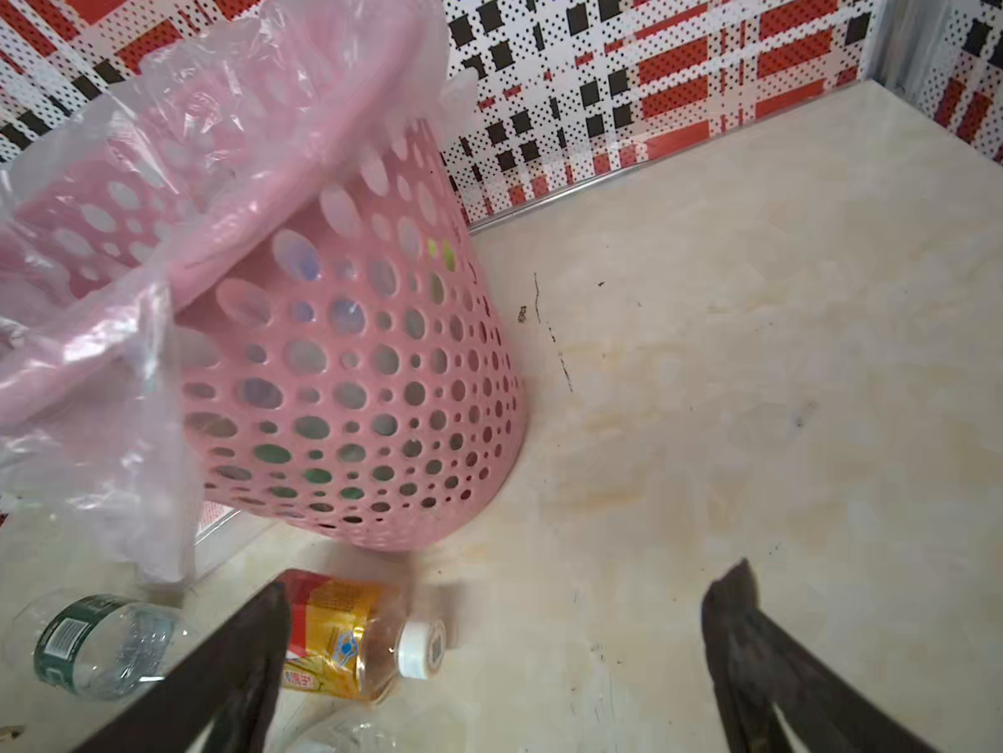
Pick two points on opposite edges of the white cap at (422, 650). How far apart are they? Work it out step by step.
Actual size: about 2.9 cm
Edge pixels: (397, 650), (444, 650)
Apparent size = 444 - 397 = 47 px
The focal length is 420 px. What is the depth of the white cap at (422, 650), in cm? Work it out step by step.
Distance = focal length * actual size / apparent size = 420 * 2.9 / 47 = 25.9 cm
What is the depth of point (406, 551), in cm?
32.8
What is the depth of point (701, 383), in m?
0.32
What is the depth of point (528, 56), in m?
0.43
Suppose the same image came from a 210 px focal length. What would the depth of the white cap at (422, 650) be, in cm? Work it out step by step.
Distance = focal length * actual size / apparent size = 210 * 2.9 / 47 = 13.0 cm
